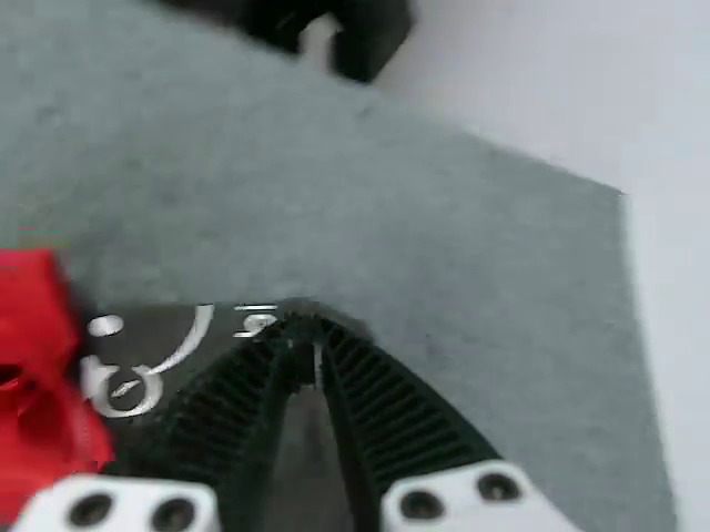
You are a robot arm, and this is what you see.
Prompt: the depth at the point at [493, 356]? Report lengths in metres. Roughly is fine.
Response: 0.39m

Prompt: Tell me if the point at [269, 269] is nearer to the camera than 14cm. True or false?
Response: false

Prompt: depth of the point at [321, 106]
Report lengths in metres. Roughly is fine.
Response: 0.40m

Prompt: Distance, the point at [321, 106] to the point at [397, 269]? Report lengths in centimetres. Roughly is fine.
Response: 14cm

